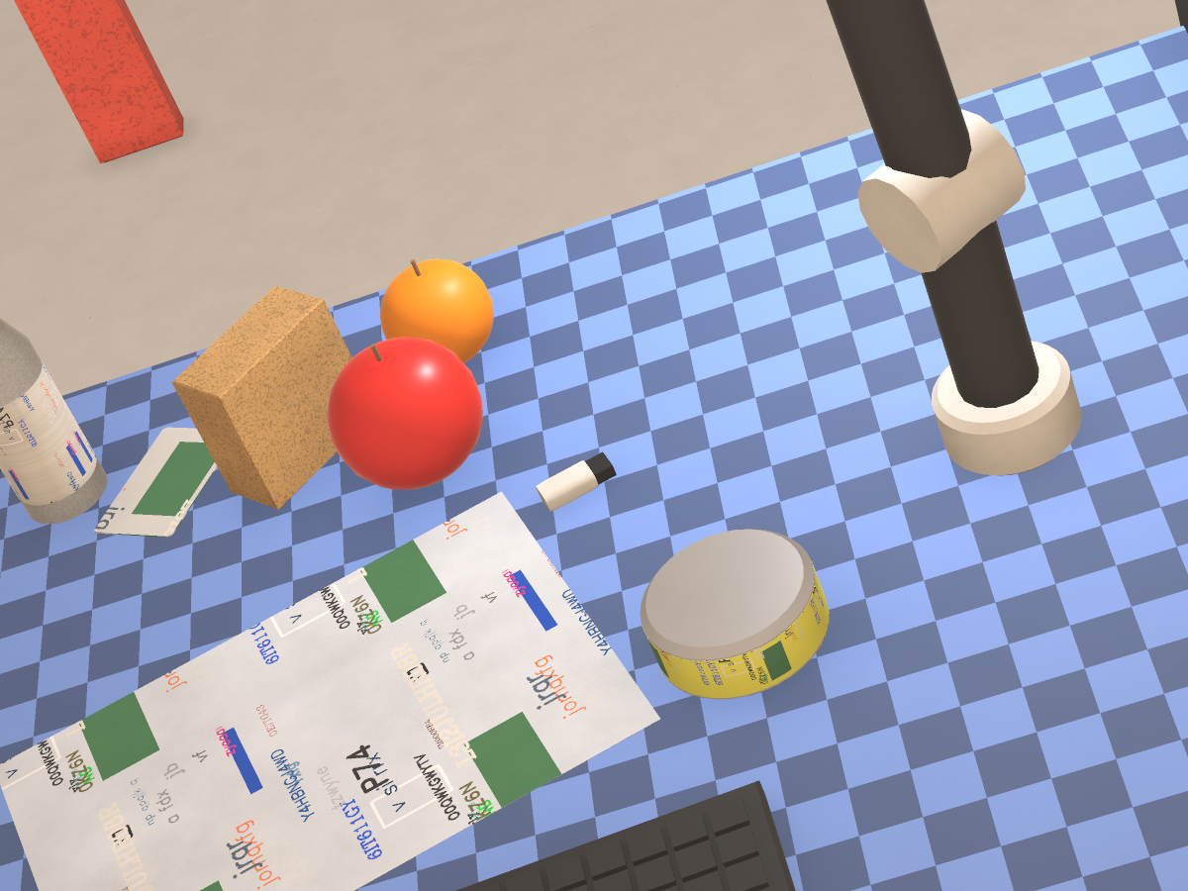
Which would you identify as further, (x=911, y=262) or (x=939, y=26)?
(x=939, y=26)

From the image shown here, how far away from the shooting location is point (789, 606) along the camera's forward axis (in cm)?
129.4

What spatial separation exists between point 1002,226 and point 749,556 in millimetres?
292

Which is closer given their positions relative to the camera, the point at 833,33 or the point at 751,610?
the point at 751,610

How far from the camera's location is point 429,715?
4.491 ft

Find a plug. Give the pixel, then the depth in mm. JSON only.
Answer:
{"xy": [575, 481], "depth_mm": 1450}

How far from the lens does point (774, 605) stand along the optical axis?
4.257 ft

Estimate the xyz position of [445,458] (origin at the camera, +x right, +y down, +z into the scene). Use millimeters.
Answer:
(-78, 7, 1470)

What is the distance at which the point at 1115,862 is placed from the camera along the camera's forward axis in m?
1.168

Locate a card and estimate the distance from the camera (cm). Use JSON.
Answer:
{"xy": [160, 486], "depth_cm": 158.0}

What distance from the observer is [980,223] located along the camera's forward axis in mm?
1282

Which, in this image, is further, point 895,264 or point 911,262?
point 895,264

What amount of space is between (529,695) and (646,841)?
141mm

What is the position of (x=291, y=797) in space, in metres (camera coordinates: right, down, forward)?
(-0.146, 0.169, 1.356)

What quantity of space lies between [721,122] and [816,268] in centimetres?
177.3

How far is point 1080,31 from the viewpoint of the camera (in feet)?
10.481

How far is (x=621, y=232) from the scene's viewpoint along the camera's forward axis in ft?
5.329

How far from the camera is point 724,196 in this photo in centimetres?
161.8

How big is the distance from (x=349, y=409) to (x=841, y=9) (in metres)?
0.377
